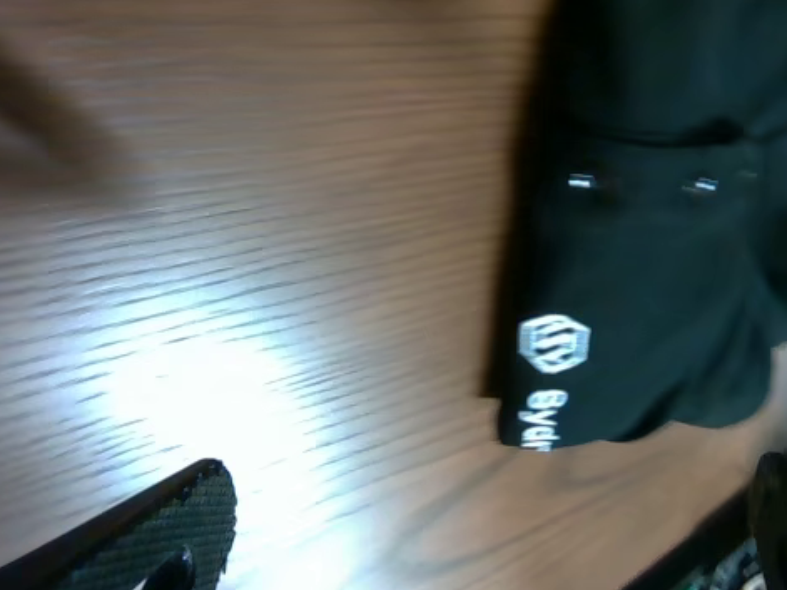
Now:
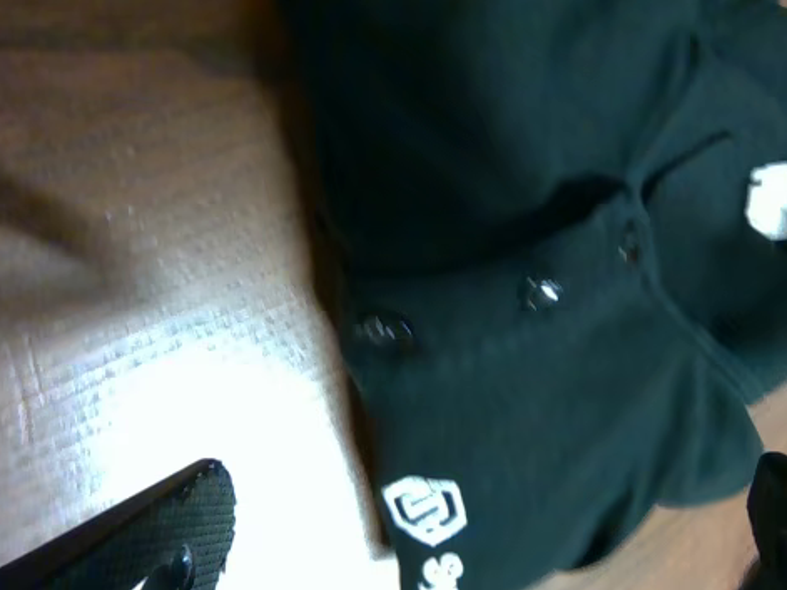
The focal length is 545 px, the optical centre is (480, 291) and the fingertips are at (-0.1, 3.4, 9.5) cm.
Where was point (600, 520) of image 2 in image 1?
[655, 401]
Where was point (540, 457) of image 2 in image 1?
[646, 325]
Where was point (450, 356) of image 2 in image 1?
[630, 212]
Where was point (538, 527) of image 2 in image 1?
[623, 386]
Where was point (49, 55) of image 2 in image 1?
out of view
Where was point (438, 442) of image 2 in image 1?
[593, 283]
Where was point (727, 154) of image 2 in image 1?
out of view
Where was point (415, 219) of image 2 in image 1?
[632, 104]
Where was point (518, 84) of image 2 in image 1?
[715, 31]
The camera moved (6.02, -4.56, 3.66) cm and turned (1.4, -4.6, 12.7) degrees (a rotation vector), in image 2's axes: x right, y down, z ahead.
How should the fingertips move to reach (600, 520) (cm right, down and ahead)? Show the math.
In image 1: (655, 401)
Lens distortion: small
Without the rotation = (655, 401) rotated by (-1.4, 4.6, -12.7) degrees = (728, 371)
Shift in y = 371 - 520 = -149 px
Pixels from centre = 371 - 291 = 80 px
Depth = (focal length * move down - pixels from centre * move ahead) / shift = (545 * (-4.56) - 80 * 3.66) / (-149) = (-2485.2 - 292.8) / (-149) = -2778 / (-149) = 18.6 cm
Right of the camera = (x - centre x) * depth / focal length = (600 - 480) * 18.6 / 545 = 4.1 cm
Down from the camera = (y - centre y) * depth / focal length = (520 - 291) * 18.6 / 545 = 7.8 cm
Offset = (right, down, depth) - fingertips = (4.1, 7.8, 18.6) - (-0.1, 3.4, 9.5) = (4.2, 4.4, 9.1) cm
Between the fingers? no
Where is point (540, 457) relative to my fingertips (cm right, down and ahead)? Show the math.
In image 1: (646, 325)
Lens distortion: small
Without the rotation = (646, 325) rotated by (-1.4, 4.6, -12.7) degrees = (700, 296)
Shift in y = 296 - 457 = -161 px
Pixels from centre = 296 - 291 = 5 px
Depth = (focal length * move down - pixels from centre * move ahead) / shift = (545 * (-4.56) - 5 * 3.66) / (-161) = (-2485.2 - 18.3) / (-161) = -2503.5 / (-161) = 15.5 cm
Right of the camera = (x - centre x) * depth / focal length = (540 - 480) * 15.5 / 545 = 1.7 cm
Down from the camera = (y - centre y) * depth / focal length = (457 - 291) * 15.5 / 545 = 4.7 cm
Offset = (right, down, depth) - fingertips = (1.7, 4.7, 15.5) - (-0.1, 3.4, 9.5) = (1.8, 1.3, 6.0) cm
Between the fingers? no
